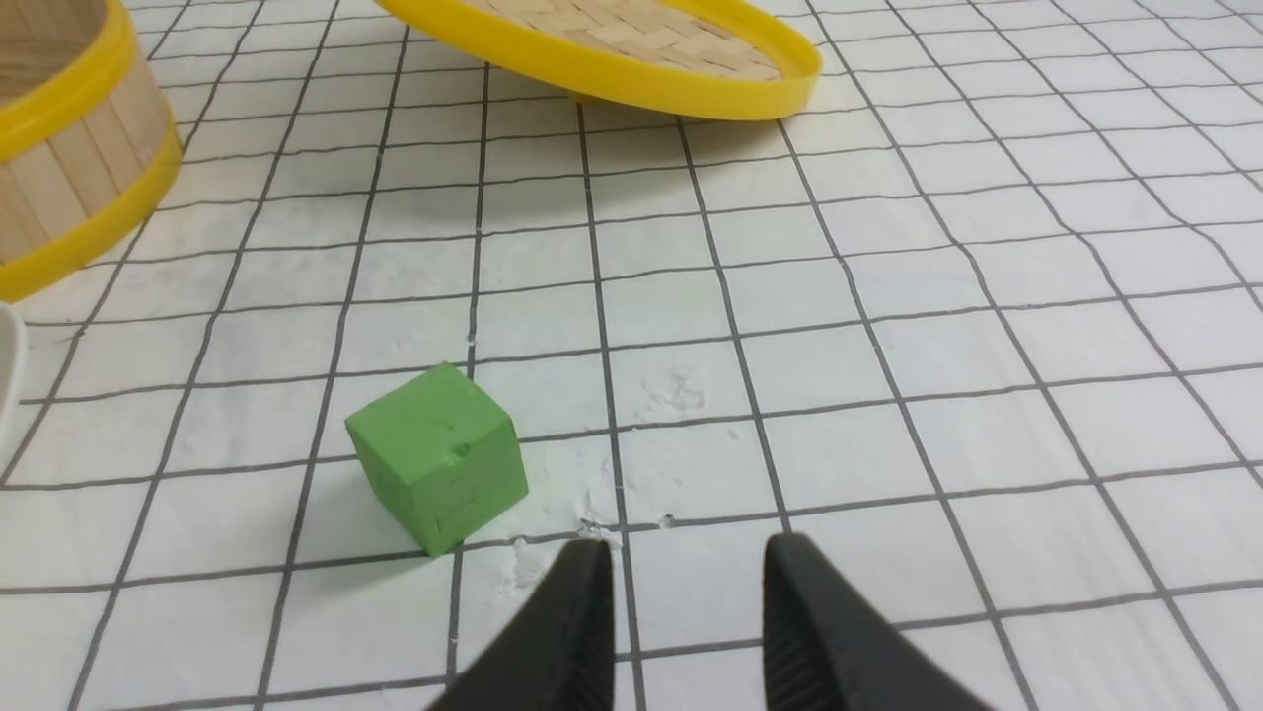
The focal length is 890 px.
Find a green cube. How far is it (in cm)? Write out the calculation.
Position in the image: (431, 433)
Edges: (398, 389), (486, 522)
Size in pixels = sqrt((486 - 398)**2 + (522 - 389)**2) = 159 px
True size ~ 4.6 cm
Distance = focal length * true size / size in pixels = 890 * 4.6 / 159 = 25.7 cm
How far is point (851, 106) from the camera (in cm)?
44.2
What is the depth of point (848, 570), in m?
0.247
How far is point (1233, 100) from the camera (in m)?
0.432
